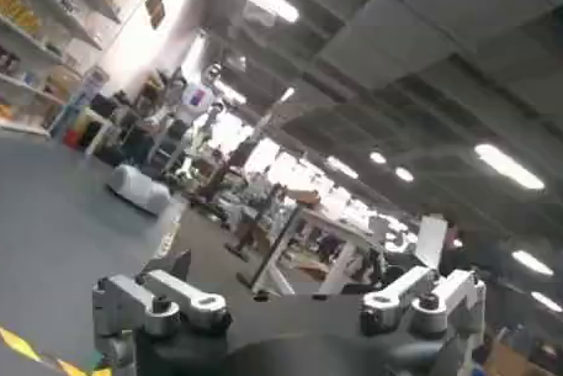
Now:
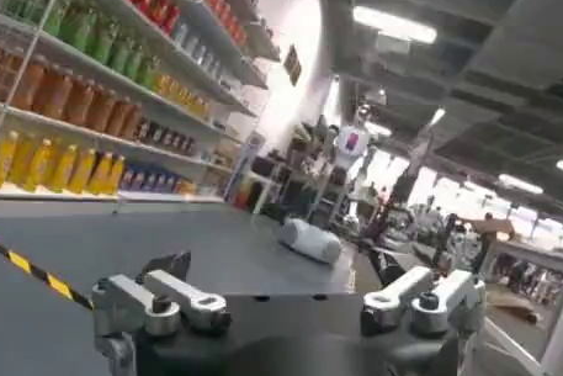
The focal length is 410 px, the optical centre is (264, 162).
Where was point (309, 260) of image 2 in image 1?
[137, 210]
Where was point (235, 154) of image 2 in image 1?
[71, 86]
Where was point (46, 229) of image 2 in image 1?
out of view
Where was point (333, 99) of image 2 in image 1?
[195, 54]
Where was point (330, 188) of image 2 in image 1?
[168, 139]
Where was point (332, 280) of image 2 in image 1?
[153, 231]
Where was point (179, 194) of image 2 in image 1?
out of view
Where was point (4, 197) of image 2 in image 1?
out of view
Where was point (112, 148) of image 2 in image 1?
out of view
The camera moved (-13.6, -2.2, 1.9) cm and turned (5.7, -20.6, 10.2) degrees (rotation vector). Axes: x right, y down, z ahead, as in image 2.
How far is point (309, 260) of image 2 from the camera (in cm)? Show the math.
Same point in image 1: (137, 210)
Lens distortion: small
Corrected for the turn = (137, 210) rotated by (-5.7, 20.6, -10.2) degrees = (301, 258)
Shift in x = 301 - 309 = -8 px, too small to triangulate
Estimated depth ≈ 399.7 cm
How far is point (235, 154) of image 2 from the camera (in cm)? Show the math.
Same point in image 1: (71, 86)
Lens distortion: small
Corrected for the turn = (71, 86) rotated by (-5.7, 20.6, -10.2) degrees = (226, 152)
Shift in x = 226 - 235 = -9 px, too small to triangulate
Estimated depth ≈ 501.7 cm
